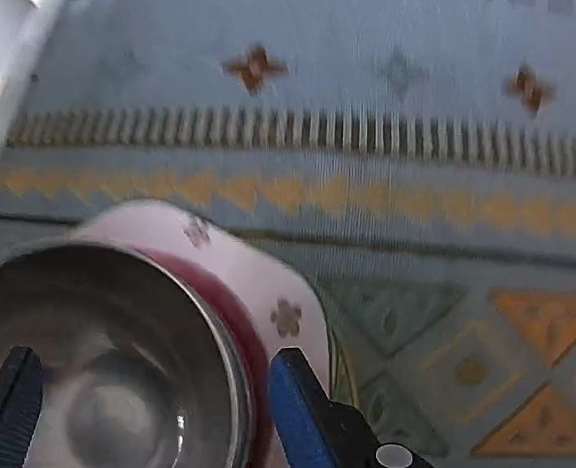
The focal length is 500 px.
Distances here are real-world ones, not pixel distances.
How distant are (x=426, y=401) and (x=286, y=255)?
4.16 inches

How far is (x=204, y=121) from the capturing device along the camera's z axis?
0.302 meters

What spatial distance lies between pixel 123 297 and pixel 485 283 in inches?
7.53

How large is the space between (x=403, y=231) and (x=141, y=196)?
0.151 meters

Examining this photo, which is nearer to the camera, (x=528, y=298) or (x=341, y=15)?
(x=528, y=298)

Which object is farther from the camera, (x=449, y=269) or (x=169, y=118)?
(x=169, y=118)

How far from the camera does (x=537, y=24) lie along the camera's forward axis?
1.055ft

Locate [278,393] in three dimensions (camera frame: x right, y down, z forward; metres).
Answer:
(-0.001, 0.036, 0.109)

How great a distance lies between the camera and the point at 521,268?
10.04 inches

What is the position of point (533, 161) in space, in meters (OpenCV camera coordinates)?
(0.154, -0.041, 0.279)

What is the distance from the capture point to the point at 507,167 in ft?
0.913

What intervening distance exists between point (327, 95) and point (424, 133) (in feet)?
0.210

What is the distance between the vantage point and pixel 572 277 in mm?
251

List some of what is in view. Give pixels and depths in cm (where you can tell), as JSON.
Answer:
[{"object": "red bowl", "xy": [225, 298]}, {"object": "table", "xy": [427, 111], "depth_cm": 29.5}, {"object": "pink flowered plate", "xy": [277, 306], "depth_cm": 21.1}, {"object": "steel bowl", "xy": [111, 412], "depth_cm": 15.5}]

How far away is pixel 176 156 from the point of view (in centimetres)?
29.3

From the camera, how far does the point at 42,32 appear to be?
351mm

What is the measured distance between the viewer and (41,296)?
147 millimetres
